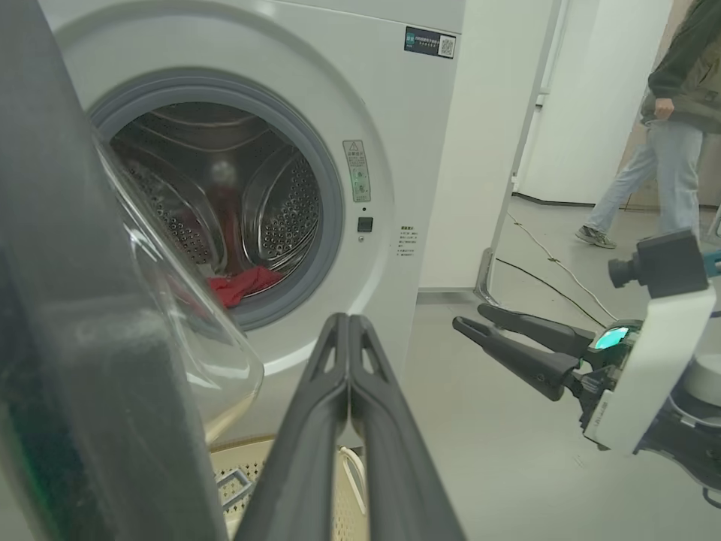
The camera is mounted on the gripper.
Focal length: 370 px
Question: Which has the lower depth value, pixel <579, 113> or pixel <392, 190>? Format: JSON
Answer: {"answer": "pixel <392, 190>"}

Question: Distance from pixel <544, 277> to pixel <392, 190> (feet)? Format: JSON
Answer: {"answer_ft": 4.8}

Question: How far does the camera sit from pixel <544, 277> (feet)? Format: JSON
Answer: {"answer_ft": 5.6}

